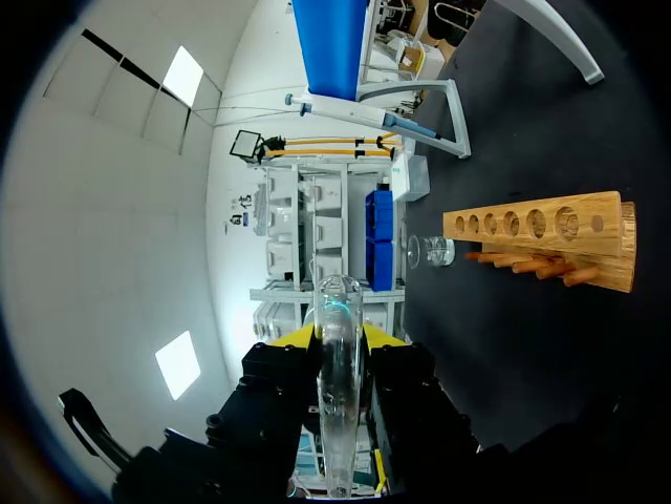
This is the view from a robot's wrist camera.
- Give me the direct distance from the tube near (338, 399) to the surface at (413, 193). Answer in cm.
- Approx. 51.1 centimetres.
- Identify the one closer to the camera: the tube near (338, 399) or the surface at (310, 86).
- The tube near (338, 399).
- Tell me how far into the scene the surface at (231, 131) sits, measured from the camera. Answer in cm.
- Approx. 230.6 centimetres.
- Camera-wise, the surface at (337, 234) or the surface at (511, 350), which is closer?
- The surface at (511, 350).
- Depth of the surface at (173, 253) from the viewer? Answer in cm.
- Approx. 177.8 centimetres.
